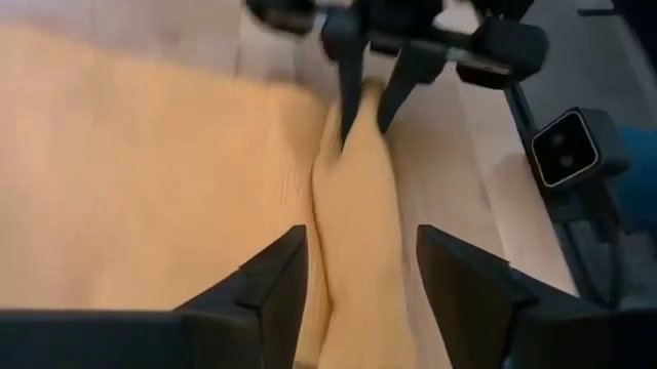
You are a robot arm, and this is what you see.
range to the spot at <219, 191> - 24.3 cm
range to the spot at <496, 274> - 7.0 cm
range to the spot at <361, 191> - 21.2 cm
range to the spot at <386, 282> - 18.8 cm
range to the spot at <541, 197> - 25.6 cm
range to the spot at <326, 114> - 26.5 cm
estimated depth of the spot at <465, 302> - 7.5 cm
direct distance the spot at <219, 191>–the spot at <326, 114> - 10.2 cm
